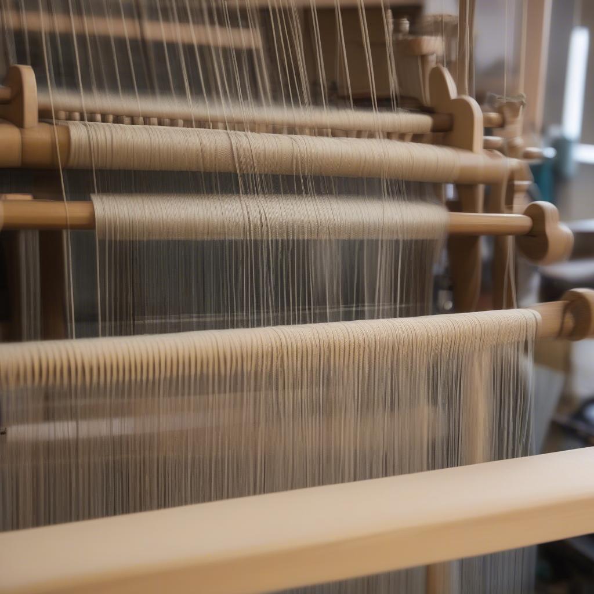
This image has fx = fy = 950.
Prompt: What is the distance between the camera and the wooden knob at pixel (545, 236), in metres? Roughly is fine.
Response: About 1.47 metres.

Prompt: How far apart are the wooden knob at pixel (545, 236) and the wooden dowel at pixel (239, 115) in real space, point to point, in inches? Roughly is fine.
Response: About 20 inches.

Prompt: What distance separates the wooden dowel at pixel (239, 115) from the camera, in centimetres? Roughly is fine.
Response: About 137 centimetres.

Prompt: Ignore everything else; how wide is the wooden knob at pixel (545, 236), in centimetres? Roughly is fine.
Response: About 9 centimetres.

